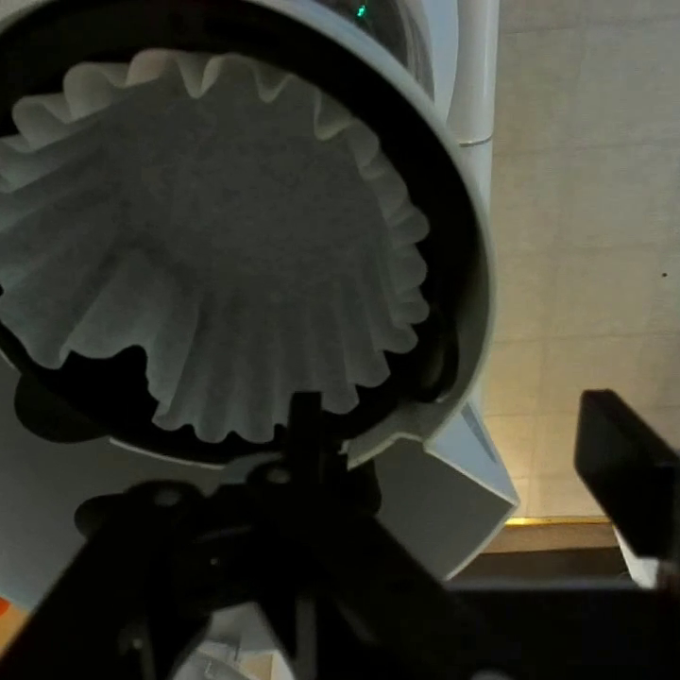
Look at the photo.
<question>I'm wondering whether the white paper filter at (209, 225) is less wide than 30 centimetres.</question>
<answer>Yes</answer>
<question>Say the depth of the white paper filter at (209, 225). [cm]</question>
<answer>About 23.5 centimetres</answer>
